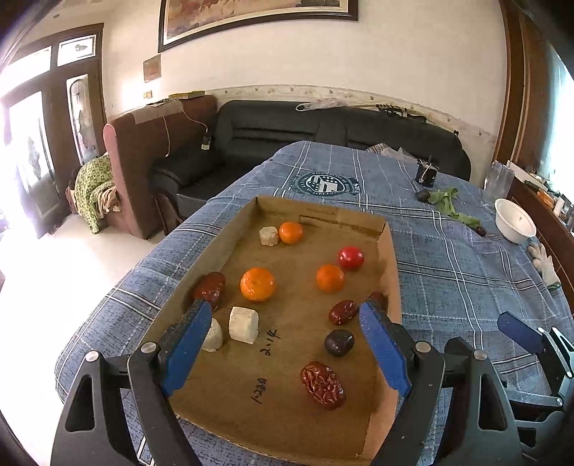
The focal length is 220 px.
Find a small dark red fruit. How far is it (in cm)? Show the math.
Pixel: (351, 257)
Edge pixels: (351, 246), (351, 270)
Size in the image = 270 − 246 = 24 px
Real size ≈ 2.8 cm
Distance from the camera = focal length × real size / size in the image = 220 × 2.8 / 24 = 25.7 cm
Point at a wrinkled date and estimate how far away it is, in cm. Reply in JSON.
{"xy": [319, 381], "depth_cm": 14.1}
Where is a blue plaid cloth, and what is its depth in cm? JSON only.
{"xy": [459, 279], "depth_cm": 25.4}
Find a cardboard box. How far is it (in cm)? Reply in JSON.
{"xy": [282, 423], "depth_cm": 13.0}
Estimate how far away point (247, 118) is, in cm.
138.3
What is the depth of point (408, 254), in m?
0.29
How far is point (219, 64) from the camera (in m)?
1.37
